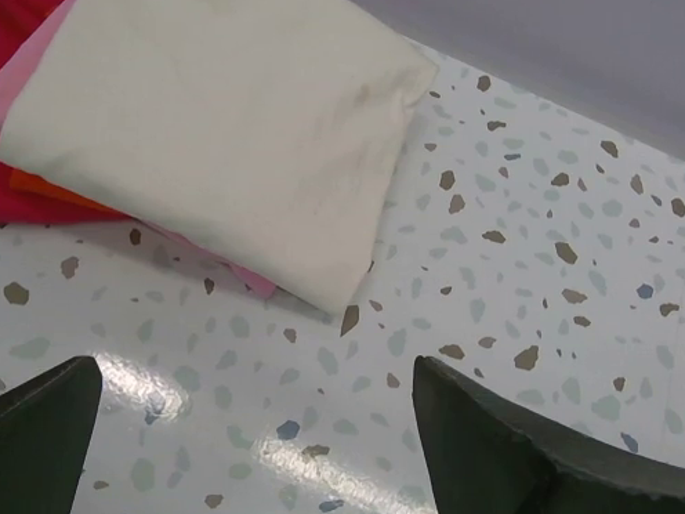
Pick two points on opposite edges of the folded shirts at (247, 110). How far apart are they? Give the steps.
True span ~ 25.4 cm
Opposite edges: (48, 18), (391, 178)
Span in pixels = sqrt((391 - 48)**2 + (178 - 18)**2) = 378 px
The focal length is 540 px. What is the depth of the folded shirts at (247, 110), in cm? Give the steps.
Distance from the camera = focal length * true span / span in pixels = 540 * 25.4 / 378 = 36.3 cm
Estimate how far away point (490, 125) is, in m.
0.479
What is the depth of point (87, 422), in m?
0.139
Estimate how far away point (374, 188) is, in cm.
38.6
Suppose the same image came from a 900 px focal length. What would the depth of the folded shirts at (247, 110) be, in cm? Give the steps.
Distance from the camera = focal length * true span / span in pixels = 900 * 25.4 / 378 = 60.5 cm
